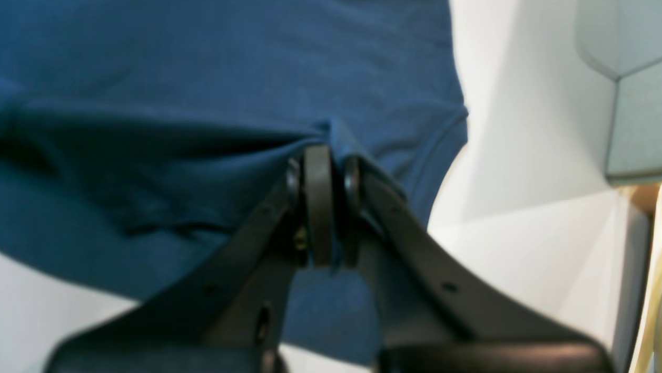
Query: Is the point at (531,183) more remote from the camera than the point at (371,351)?
Result: Yep.
Query: What's the depth of the point at (446,143) in this frame?
Result: Roughly 231 mm.
Query: How far do you reckon the point at (363,63) is from the point at (547,213)?
Result: Roughly 203 mm.
Query: Find the distance between the point at (547,213) and the camera.
Result: Roughly 247 mm.
Query: Camera-to-point at (363,63) range?
Result: Roughly 224 mm.
Query: Compute the norm of the vector from the point at (371,351) to the point at (538,203).
Result: Roughly 187 mm.
Query: Could you tell me how far apart the point at (531,183) and the point at (446,143) really are?
Result: Roughly 88 mm.
Query: If I'm looking through this camera, how far away is the point at (538,203)?
Result: Roughly 246 mm.
